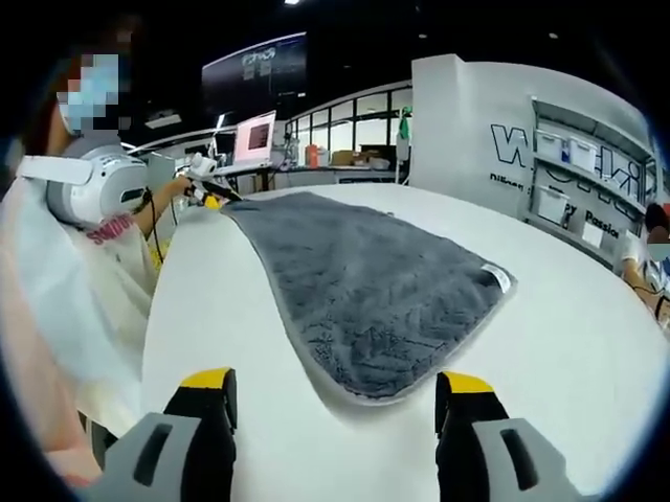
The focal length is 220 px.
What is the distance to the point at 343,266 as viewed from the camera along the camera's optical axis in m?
0.279

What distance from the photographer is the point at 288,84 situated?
66.4 cm

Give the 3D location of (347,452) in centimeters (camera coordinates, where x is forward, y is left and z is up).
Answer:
(9.6, -0.7, -10.8)

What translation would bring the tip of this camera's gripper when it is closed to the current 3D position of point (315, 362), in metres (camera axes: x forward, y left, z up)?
(0.028, 0.026, -0.016)

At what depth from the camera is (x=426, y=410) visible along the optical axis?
4.65 inches

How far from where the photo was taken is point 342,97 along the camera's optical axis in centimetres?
384.8

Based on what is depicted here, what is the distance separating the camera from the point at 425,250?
12.85 inches

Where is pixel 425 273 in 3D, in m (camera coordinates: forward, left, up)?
(0.267, -0.115, -0.007)

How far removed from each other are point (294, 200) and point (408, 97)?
384.2cm

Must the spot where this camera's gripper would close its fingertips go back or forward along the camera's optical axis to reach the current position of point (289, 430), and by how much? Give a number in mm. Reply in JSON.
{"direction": "back", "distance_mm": 19}

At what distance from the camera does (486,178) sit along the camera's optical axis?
80.39 inches

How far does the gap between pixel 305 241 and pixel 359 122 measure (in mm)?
4772

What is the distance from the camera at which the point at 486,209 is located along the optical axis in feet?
2.643

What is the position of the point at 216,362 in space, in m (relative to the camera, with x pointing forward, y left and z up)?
(0.151, 0.099, -0.078)

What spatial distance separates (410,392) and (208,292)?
240 millimetres

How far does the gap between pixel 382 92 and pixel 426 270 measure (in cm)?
458.3

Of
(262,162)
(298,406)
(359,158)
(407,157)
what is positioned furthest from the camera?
(359,158)

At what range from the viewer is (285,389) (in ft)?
0.448

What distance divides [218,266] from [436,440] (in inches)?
13.02

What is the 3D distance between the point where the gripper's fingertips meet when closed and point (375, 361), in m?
0.031

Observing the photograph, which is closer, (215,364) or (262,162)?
(215,364)

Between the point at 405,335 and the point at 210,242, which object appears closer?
the point at 405,335

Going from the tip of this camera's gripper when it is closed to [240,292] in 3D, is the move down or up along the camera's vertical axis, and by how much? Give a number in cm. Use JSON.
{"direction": "up", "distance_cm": 2.7}

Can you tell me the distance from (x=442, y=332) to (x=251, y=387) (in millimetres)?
163

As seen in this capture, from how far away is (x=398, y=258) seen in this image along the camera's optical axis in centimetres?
30.0

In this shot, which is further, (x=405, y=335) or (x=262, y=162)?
(x=262, y=162)

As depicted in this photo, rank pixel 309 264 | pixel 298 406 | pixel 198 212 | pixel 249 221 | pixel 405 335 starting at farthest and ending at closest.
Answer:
pixel 198 212
pixel 249 221
pixel 309 264
pixel 405 335
pixel 298 406
